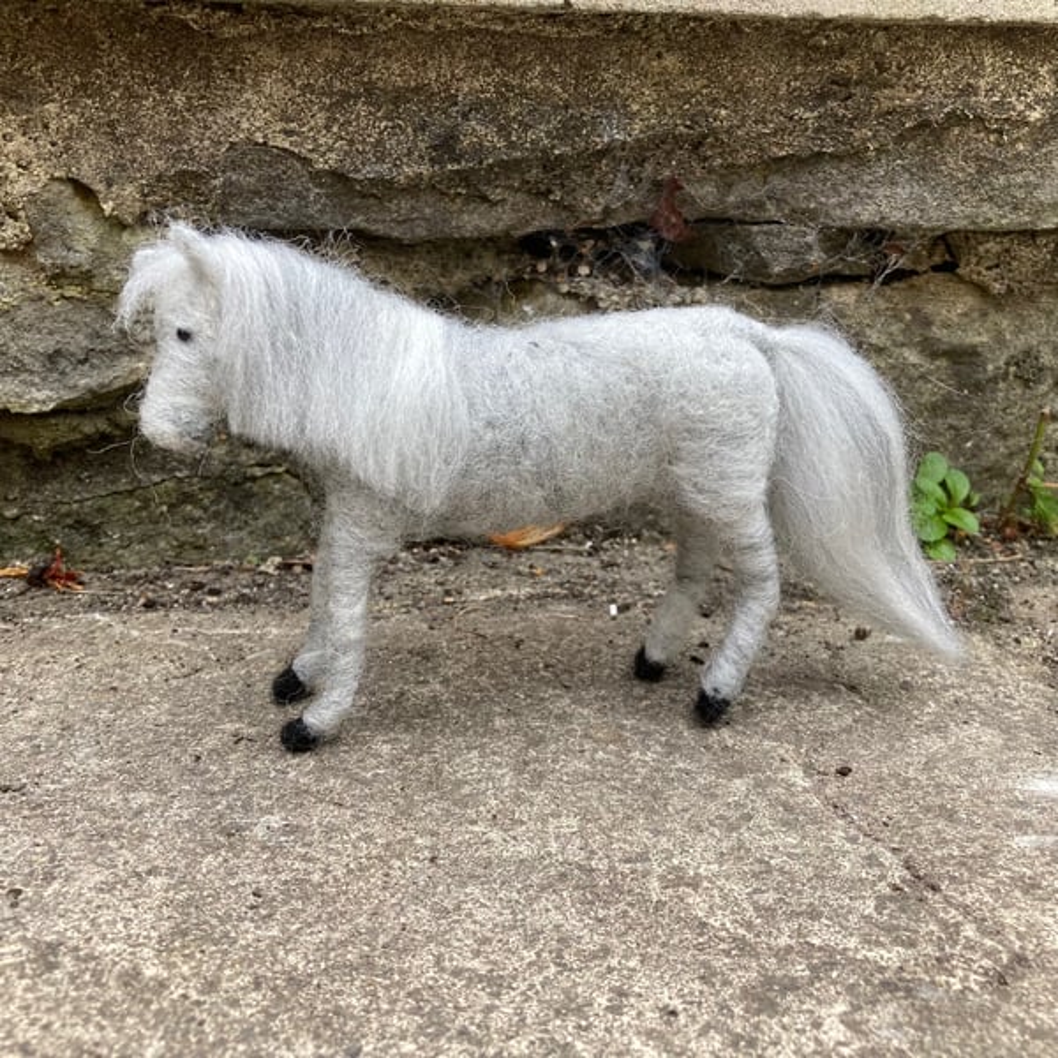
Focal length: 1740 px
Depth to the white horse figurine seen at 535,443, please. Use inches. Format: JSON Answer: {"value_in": 13.3}
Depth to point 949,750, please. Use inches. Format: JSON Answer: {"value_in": 14.2}
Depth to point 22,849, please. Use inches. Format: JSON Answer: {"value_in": 12.6}
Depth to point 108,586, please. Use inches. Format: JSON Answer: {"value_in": 16.6}
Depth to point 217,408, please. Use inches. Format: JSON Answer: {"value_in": 12.9}
